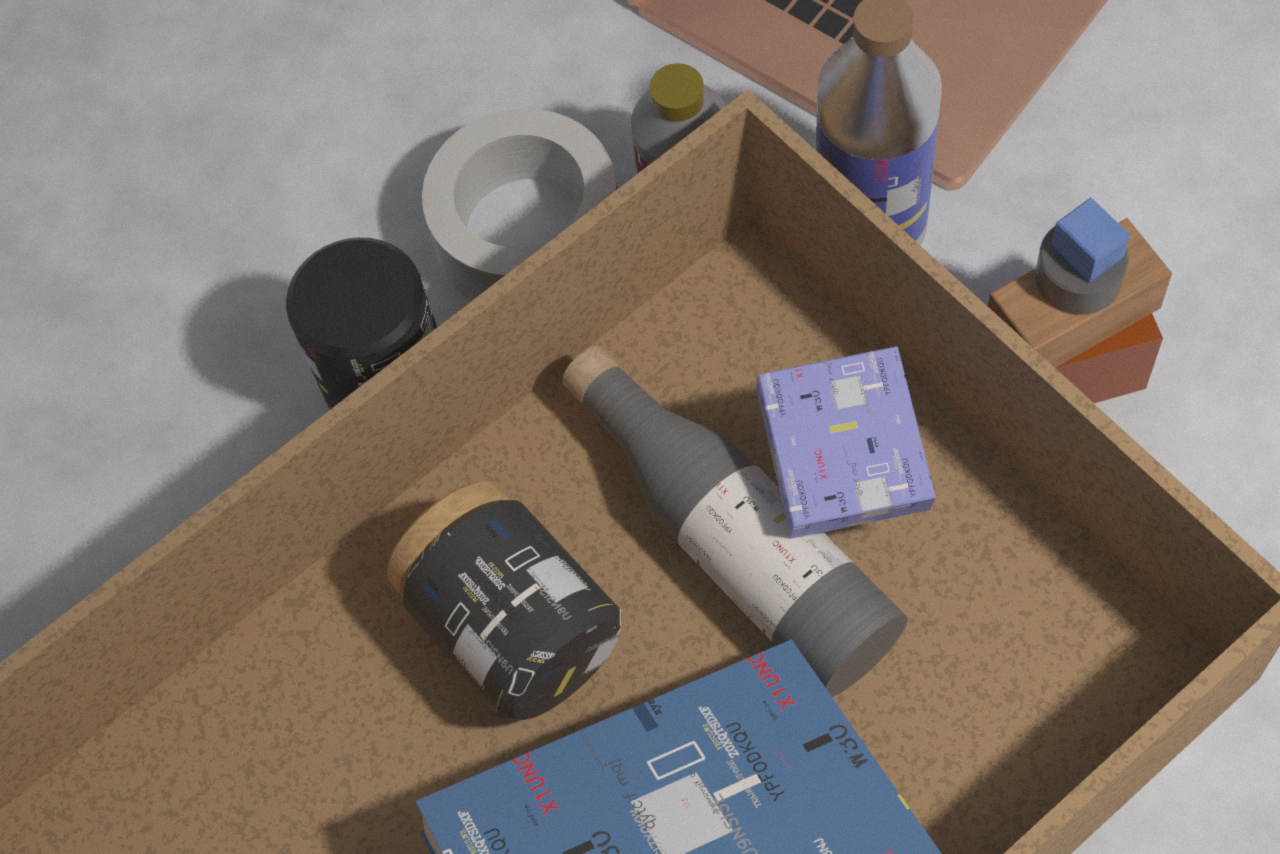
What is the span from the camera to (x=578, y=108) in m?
1.29

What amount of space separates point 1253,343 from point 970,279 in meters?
0.16

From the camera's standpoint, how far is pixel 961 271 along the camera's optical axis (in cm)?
122.6

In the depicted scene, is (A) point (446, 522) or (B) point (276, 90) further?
(B) point (276, 90)

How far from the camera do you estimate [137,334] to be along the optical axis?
49.01 inches

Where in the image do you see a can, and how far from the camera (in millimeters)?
(356, 312), 1115 millimeters

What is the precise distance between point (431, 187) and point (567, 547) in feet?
0.75

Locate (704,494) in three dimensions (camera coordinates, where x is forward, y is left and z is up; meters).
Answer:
(1.108, -0.034, -0.036)

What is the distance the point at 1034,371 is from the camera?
106.3 cm

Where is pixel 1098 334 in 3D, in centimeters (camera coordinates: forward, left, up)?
(111.8, -24.4, 4.9)

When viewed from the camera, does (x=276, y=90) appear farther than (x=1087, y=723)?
Yes

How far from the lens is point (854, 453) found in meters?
1.08

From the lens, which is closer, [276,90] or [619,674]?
[619,674]

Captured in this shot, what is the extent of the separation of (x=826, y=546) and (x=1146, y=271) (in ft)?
0.73

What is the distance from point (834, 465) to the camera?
1.08 meters

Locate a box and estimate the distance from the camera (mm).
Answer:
(844, 442), 1079 mm

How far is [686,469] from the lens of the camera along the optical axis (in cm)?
111.5

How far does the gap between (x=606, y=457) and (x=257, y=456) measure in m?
0.20

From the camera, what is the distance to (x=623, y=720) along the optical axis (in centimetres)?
105.0
